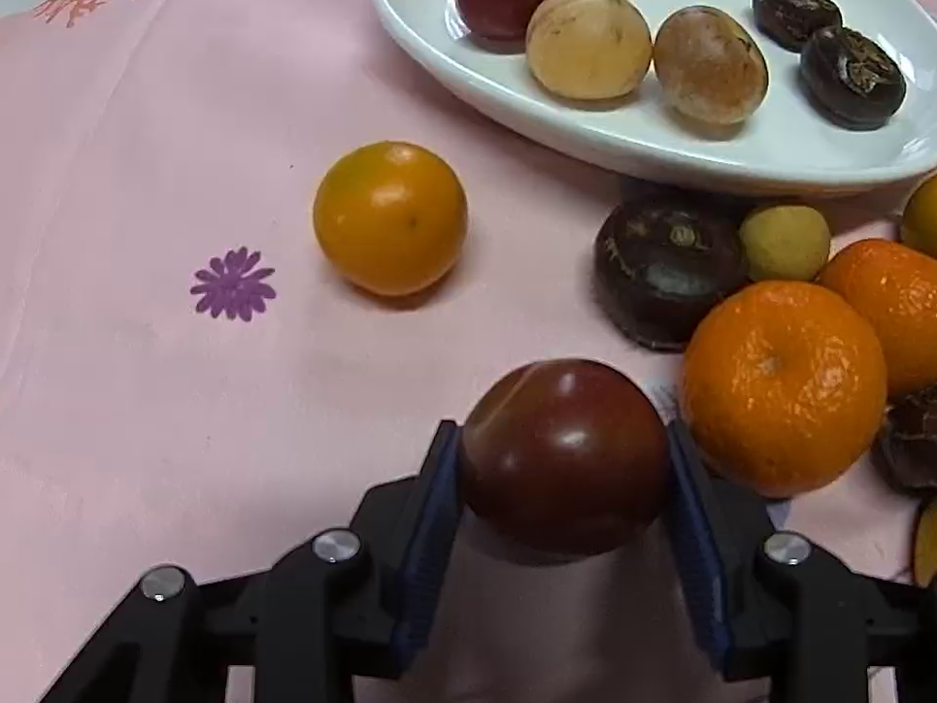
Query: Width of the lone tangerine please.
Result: About 3.8cm.
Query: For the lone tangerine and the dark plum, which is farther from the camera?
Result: The lone tangerine.
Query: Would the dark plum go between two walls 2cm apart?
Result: No.
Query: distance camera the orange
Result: About 10.8cm.
